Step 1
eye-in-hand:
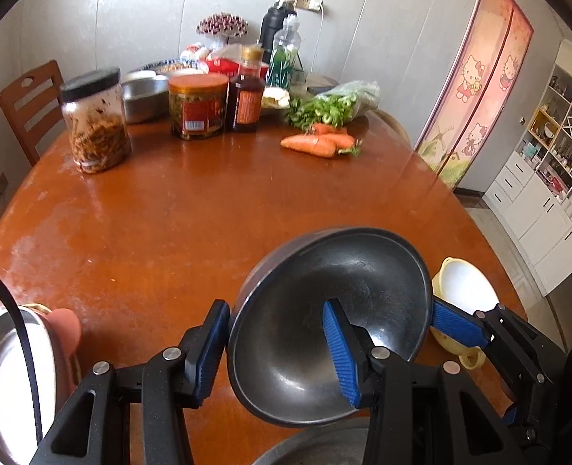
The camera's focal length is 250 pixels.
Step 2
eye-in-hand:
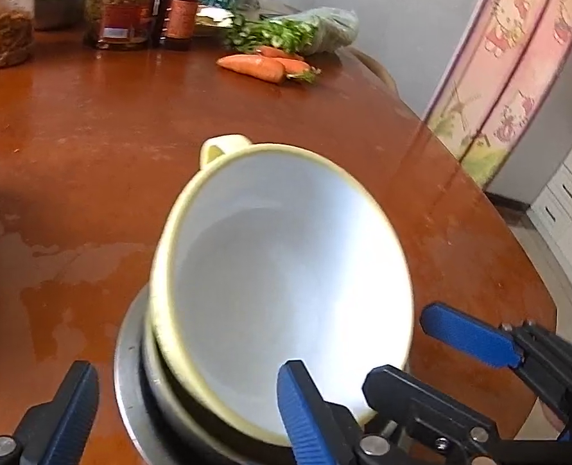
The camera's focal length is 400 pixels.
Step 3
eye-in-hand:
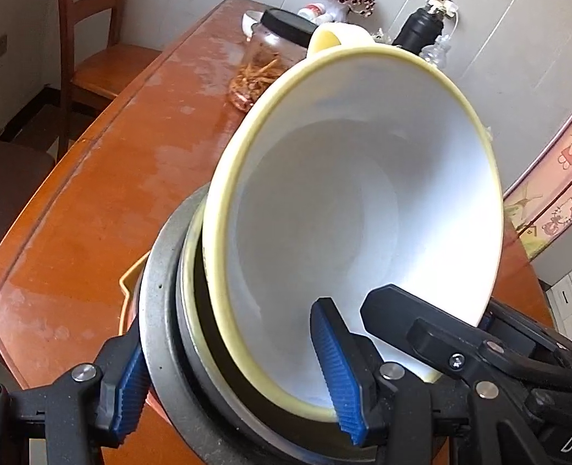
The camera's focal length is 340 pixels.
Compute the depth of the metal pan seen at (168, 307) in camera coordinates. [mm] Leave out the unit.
96
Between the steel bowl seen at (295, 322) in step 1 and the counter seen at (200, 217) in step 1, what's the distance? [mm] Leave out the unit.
179
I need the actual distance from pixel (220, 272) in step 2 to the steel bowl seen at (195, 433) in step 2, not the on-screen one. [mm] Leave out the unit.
61
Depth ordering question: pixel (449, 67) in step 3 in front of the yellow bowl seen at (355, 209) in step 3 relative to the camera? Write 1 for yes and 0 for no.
0
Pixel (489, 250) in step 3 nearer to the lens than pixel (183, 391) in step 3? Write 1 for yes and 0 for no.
0
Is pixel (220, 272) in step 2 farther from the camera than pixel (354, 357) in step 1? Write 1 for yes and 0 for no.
1
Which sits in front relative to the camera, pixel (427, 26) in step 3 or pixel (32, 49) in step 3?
pixel (427, 26) in step 3
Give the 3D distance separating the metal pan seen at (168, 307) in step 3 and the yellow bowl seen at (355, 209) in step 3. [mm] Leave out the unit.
80
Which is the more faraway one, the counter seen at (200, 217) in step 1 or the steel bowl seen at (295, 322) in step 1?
counter
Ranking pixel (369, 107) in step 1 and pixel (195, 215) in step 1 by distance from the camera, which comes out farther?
pixel (369, 107) in step 1
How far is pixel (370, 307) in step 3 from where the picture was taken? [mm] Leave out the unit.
115
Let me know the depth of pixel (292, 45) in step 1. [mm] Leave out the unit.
481
